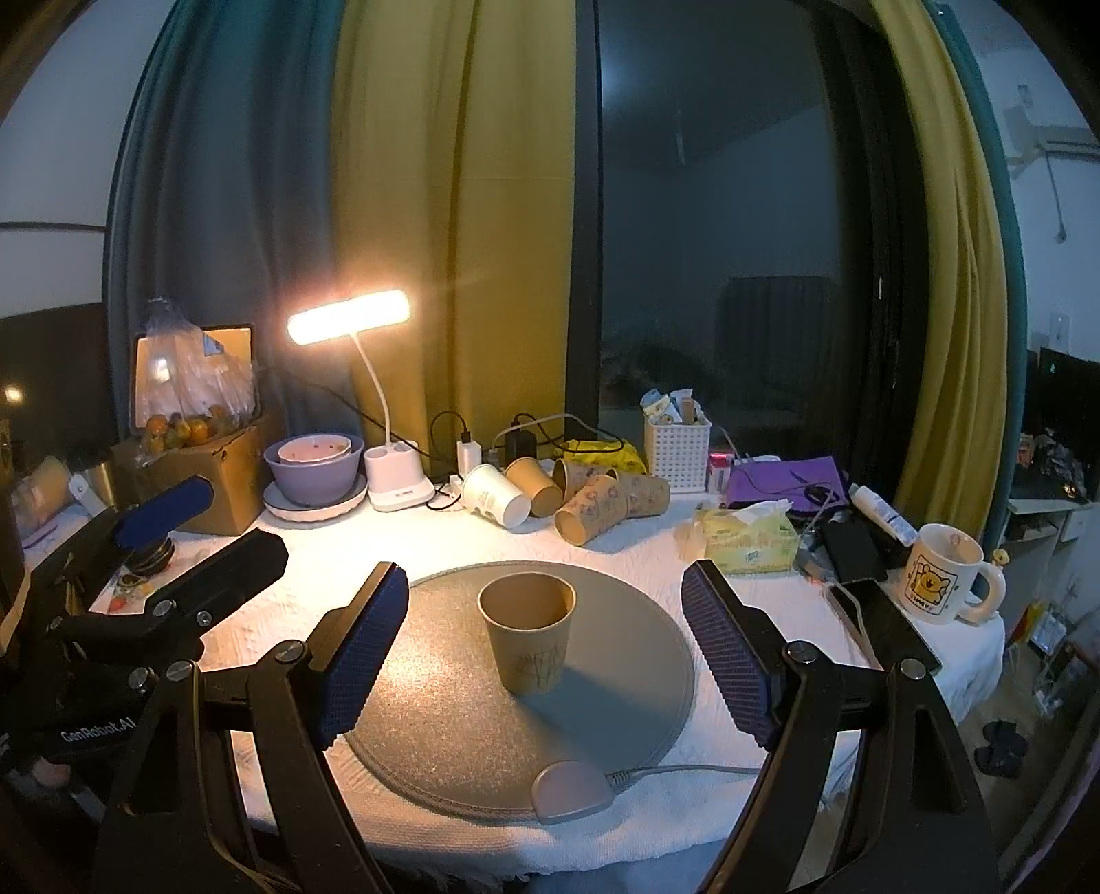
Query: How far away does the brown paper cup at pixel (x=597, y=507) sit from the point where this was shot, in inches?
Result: Roughly 20 in from the viewpoint.
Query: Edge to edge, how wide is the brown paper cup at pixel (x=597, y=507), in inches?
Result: 2 in
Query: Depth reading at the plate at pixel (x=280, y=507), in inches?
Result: It's roughly 21 in from the lens.
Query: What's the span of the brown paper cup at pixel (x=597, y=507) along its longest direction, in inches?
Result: I'd say 4 in.
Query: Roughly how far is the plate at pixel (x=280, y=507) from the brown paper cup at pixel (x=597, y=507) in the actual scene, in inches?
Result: I get 18 in.
